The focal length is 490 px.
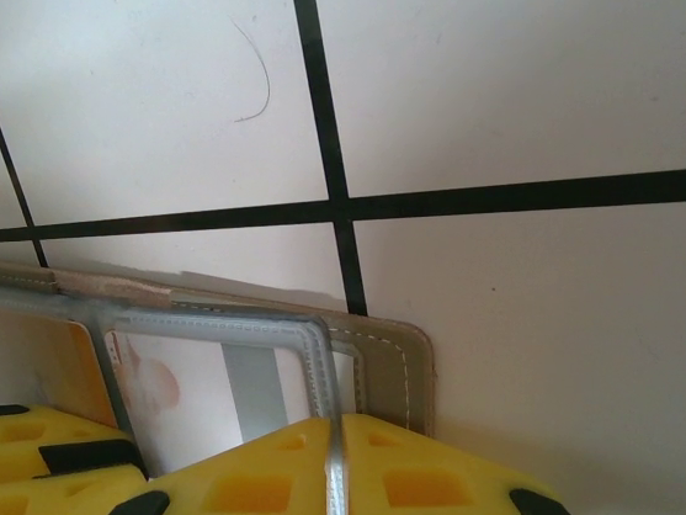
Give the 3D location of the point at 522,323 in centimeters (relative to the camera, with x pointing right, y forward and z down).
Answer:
(2.7, 7.5, 1.0)

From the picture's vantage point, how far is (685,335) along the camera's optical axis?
0.065 m

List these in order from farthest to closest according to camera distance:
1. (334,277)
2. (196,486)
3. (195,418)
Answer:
(195,418) > (334,277) > (196,486)

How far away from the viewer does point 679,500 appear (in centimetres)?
7.2

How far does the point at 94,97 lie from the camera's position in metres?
0.104

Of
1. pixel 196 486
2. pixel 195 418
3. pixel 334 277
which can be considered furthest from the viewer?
pixel 195 418

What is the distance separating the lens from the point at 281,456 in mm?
73

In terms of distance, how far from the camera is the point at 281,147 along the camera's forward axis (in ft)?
0.280

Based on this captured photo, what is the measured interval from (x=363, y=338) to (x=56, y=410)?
10.3 cm

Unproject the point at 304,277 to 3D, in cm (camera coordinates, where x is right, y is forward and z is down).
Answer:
(-0.7, 9.2, 0.4)

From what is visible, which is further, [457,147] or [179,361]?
[179,361]

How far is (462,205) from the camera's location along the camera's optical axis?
0.073 metres

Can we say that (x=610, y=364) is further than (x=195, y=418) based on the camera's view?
No

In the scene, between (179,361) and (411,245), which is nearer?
(411,245)

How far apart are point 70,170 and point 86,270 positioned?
26 mm

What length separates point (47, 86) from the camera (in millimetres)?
110

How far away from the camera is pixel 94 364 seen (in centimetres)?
12.1

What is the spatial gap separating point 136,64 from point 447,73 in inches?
2.48

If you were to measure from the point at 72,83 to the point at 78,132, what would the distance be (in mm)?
11

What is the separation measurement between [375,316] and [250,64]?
0.049m

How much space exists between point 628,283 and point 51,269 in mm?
137

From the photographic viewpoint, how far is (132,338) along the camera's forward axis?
0.369ft

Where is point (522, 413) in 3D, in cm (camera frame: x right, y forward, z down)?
(2.9, 7.9, 2.5)
